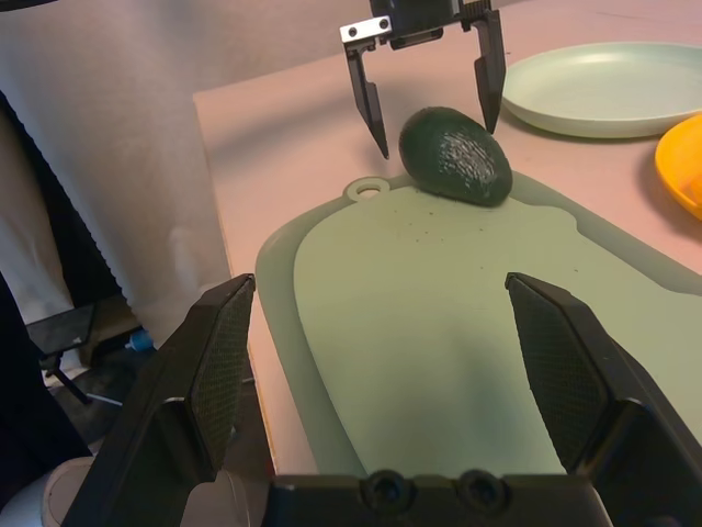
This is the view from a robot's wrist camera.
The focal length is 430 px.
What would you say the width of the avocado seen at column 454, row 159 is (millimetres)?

About 60 millimetres across.

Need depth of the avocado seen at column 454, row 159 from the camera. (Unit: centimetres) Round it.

Roughly 30 centimetres.

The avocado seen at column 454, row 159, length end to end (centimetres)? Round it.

Best guess, 9 centimetres.

